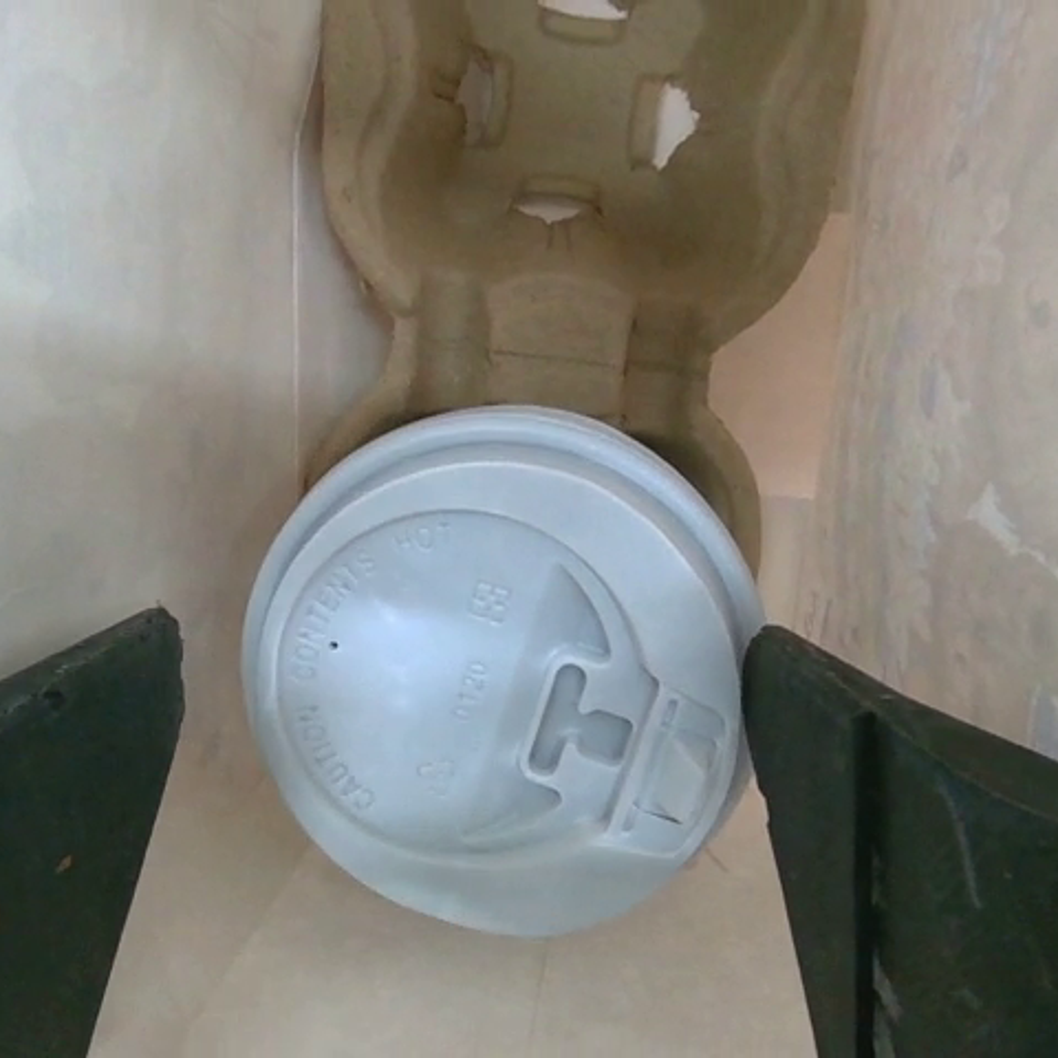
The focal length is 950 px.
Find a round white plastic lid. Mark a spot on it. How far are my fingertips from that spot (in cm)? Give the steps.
Where the fingertips would meet: at (459, 638), depth: about 14.9 cm
Round white plastic lid: at (503, 611), depth: about 14.3 cm
Forward = object depth - fingertip depth = 14.3 - 14.9 = -0.6 cm
Right of the fingertips: about 0.7 cm
Down from the fingertips: about -0.5 cm
Straight-line distance = sqrt(forward^2 + right^2 + down^2) = sqrt((-0.6)^2 + 0.7^2 + (-0.5)^2) = 1.0 cm
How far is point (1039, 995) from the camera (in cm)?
6.7
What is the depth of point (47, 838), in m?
0.106
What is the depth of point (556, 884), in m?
0.150
